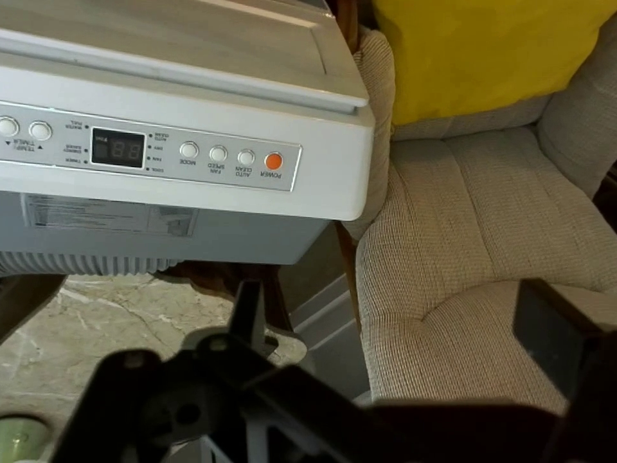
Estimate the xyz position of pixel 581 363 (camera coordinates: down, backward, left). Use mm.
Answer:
(36, -128, -74)

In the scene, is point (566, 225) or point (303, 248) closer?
point (303, 248)

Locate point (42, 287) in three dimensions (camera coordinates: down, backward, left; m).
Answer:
(0.108, -0.895, 0.508)

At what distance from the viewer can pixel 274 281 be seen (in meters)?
1.254

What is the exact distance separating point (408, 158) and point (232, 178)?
589mm

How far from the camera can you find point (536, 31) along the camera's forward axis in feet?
2.458

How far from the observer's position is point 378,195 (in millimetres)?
839

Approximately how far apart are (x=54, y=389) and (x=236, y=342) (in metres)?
1.033

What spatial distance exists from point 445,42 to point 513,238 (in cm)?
38.4

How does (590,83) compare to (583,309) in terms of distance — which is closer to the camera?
(583,309)

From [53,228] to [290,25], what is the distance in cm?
32.0

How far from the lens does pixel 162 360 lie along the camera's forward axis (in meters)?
0.109

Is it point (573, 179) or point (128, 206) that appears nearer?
point (128, 206)

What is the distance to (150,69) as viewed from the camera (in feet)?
1.270

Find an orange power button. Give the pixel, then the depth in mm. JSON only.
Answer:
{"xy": [274, 161], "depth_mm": 442}

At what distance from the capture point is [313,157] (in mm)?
453

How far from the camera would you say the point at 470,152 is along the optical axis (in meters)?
0.992

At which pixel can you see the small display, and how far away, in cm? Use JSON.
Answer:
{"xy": [118, 148], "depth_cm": 39.4}

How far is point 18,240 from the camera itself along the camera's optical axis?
1.540 feet
